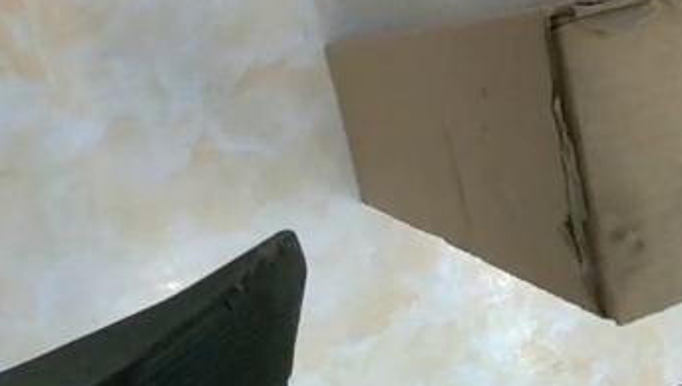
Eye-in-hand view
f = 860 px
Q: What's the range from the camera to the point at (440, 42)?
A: 21.1 cm
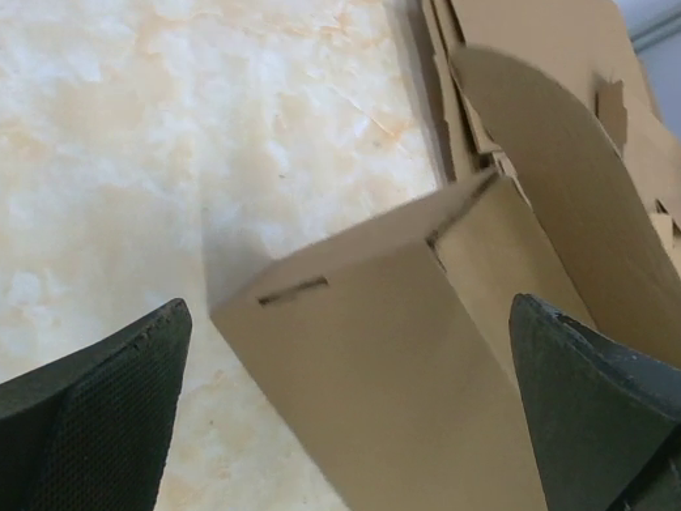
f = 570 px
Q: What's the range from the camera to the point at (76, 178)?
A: 30.4 cm
